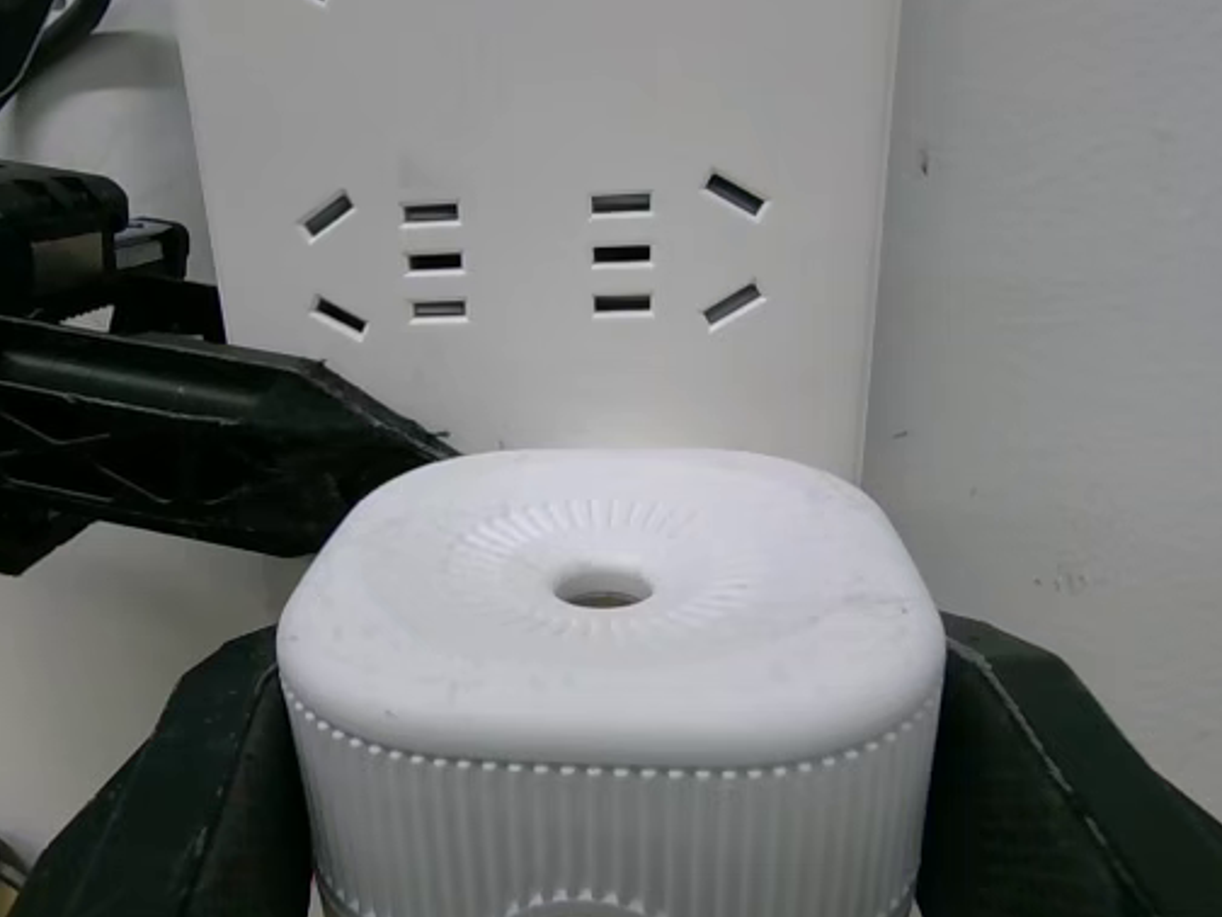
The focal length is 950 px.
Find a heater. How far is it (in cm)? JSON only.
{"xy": [607, 687], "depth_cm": 6.7}
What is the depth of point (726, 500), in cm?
10.0
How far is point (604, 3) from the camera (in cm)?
10.0
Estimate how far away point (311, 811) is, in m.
0.08
